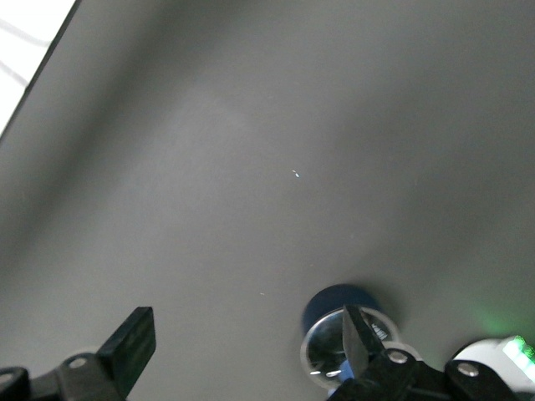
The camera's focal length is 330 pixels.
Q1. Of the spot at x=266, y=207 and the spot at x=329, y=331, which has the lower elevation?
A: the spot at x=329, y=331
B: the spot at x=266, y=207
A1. B

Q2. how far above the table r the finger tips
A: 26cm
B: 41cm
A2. B

